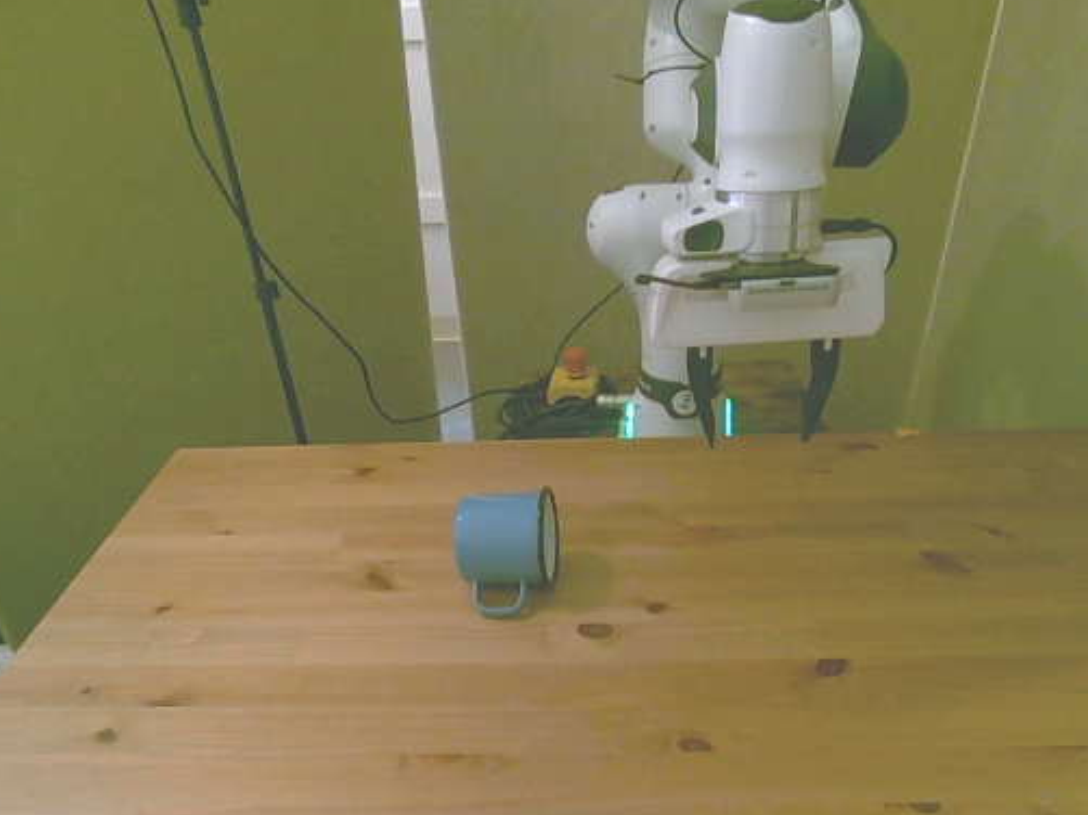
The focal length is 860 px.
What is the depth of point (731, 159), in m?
0.66
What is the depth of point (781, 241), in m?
0.66
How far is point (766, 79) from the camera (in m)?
0.61
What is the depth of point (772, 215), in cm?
65.4
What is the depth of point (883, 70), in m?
0.69
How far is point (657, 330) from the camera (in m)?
0.72
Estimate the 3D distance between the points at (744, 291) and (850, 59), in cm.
20.4
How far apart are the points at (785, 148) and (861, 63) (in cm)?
13.5
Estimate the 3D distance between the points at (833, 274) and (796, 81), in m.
0.15
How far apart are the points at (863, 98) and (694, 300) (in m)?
0.21
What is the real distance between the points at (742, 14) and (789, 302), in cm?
21.6
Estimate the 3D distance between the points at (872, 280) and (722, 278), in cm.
12.3
